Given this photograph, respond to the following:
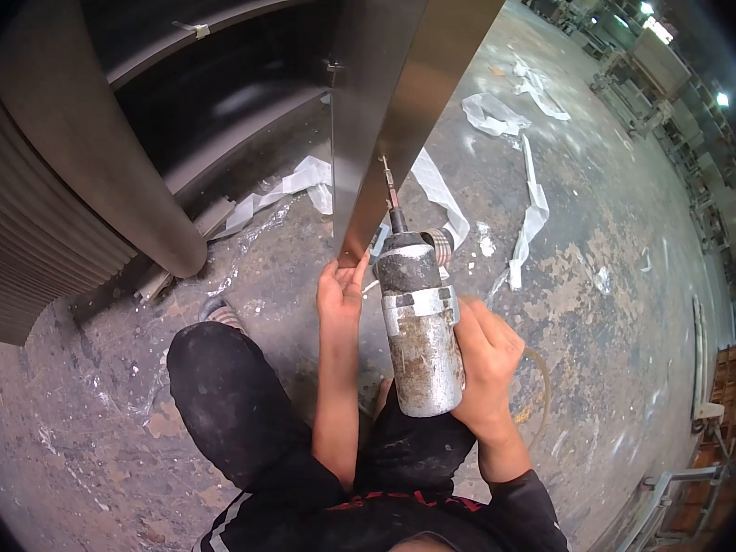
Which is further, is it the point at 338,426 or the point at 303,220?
the point at 303,220

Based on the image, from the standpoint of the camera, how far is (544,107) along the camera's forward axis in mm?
1345

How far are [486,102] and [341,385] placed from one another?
1277 mm

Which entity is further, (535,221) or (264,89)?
(535,221)

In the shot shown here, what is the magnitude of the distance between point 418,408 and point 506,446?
0.176m

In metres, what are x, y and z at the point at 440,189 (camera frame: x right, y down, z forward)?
(0.240, -0.288, 0.892)

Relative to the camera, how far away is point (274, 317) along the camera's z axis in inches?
26.47

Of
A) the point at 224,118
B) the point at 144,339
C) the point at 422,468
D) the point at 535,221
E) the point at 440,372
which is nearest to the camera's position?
the point at 440,372

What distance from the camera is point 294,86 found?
60.4cm

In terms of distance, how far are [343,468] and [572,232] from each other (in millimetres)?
1285

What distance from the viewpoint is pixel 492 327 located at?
20.4 centimetres

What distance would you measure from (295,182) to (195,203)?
0.316 meters

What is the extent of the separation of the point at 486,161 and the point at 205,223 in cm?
102.0

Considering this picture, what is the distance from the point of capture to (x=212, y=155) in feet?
1.595

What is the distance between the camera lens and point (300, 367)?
66.0cm

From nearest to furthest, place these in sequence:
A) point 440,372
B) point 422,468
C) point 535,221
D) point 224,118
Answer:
point 440,372
point 422,468
point 224,118
point 535,221

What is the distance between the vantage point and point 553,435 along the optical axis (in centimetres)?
73.7

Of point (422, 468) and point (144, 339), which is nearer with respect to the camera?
point (422, 468)

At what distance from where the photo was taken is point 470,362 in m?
0.195

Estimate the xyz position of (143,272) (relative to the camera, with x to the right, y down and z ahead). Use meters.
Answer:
(-0.620, -0.013, 0.604)

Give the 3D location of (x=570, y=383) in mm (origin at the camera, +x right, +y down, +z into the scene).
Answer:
(773, 406, 815)

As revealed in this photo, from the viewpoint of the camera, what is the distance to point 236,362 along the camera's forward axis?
0.846 feet

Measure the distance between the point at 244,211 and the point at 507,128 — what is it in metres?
1.157
